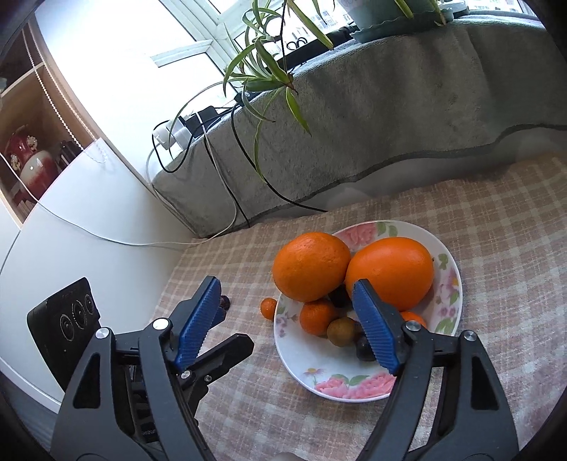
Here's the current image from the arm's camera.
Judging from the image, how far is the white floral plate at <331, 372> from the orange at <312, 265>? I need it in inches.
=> Around 3.8 in
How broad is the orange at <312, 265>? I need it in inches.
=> Around 2.8 in
